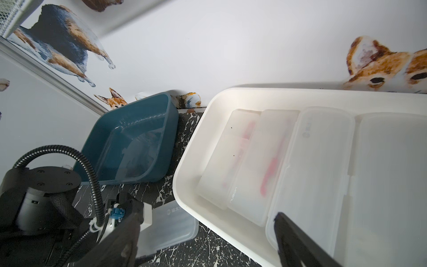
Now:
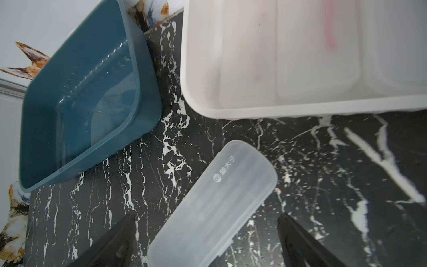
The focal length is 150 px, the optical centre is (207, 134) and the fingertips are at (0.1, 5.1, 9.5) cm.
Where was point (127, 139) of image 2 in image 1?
[139, 182]
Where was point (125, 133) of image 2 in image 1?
[139, 180]
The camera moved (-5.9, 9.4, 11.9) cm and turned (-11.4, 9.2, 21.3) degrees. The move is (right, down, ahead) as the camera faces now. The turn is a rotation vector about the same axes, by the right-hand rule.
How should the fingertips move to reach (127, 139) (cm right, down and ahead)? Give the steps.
Match in image 1: (139, 182)
Lens distortion: small, but non-square pixels can throw off triangulation
Depth by eye: about 24.5 cm
Right of the camera = (x - centre x) * depth / focal length = (127 - 207) * 24.5 / 150 = -13.1 cm
Down from the camera = (y - centre y) * depth / focal length = (139 - 134) * 24.5 / 150 = 0.8 cm
Offset = (right, down, depth) - fingertips = (-13.1, 0.8, 24.5) - (0.1, 5.1, 9.5) = (-13.2, -4.3, 15.0) cm
Between the fingers? no
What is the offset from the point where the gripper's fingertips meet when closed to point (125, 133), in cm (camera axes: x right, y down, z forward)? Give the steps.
Match in image 1: (139, 180)
Lens distortion: small, but non-square pixels can throw off triangulation
Depth by eye: about 21.8 cm
Right of the camera = (x - centre x) * depth / focal length = (125 - 207) * 21.8 / 150 = -11.9 cm
Down from the camera = (y - centre y) * depth / focal length = (133 - 134) * 21.8 / 150 = -0.1 cm
Offset = (right, down, depth) - fingertips = (-11.9, -0.1, 21.8) - (0.1, 5.1, 9.5) = (-12.0, -5.2, 12.3) cm
Between the fingers? no
